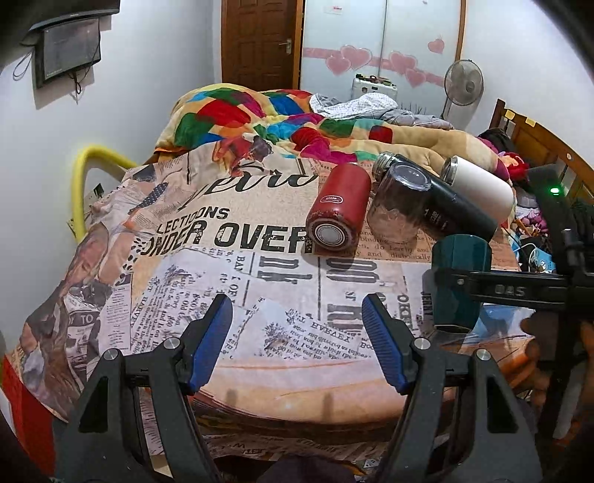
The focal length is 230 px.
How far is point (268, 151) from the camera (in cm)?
50.2
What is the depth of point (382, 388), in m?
0.16
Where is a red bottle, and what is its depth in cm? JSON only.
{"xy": [337, 213], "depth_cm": 22.0}
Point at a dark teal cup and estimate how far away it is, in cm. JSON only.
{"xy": [459, 252], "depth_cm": 17.4}
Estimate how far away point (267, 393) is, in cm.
15.9
